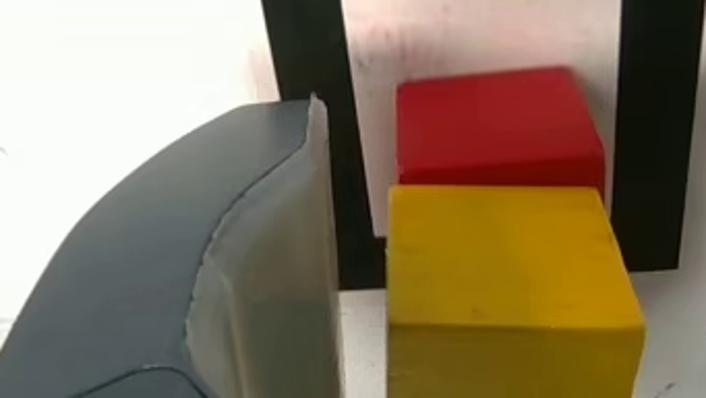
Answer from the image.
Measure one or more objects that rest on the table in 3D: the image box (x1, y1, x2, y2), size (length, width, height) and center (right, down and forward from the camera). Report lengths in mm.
- red cube: [395, 68, 605, 199]; [39, 8, 39]; [29, -17, 174] mm

